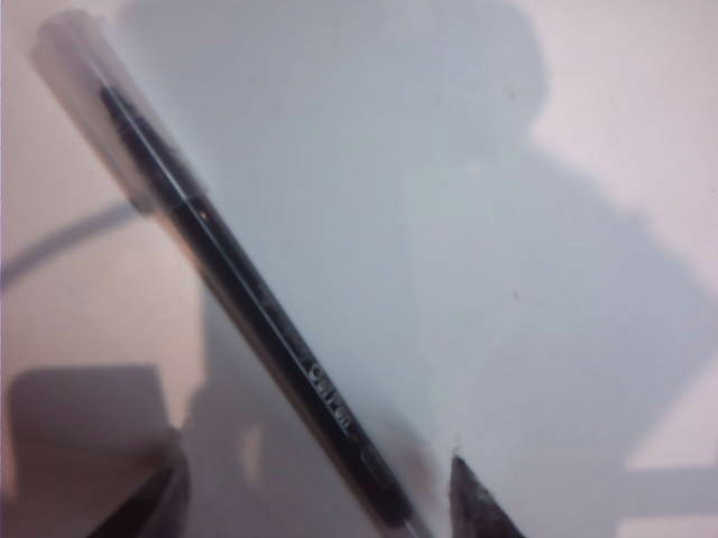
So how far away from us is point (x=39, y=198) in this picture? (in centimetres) approximately 9.8 cm
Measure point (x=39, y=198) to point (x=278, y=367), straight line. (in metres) approximately 0.056 m
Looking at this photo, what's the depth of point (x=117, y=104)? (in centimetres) approximately 9.4 cm
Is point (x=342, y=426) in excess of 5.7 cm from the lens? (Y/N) Y
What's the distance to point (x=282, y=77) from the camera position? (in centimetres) approximately 9.7 cm
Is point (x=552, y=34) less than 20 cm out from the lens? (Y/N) Y
